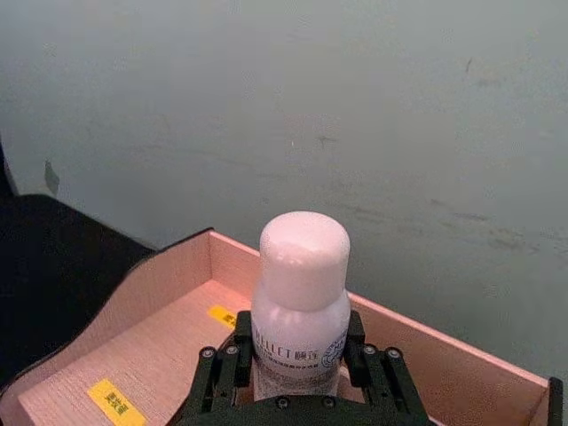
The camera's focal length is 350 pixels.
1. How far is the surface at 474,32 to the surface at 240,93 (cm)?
21.1
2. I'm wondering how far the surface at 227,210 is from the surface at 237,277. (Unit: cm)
12.4
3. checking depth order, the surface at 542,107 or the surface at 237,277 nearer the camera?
surface at 542,107
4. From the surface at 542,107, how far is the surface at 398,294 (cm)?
19.0
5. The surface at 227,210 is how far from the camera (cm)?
42.9
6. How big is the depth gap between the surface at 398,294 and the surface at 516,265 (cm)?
6.9
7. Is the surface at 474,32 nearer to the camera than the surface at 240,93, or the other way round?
surface at 474,32
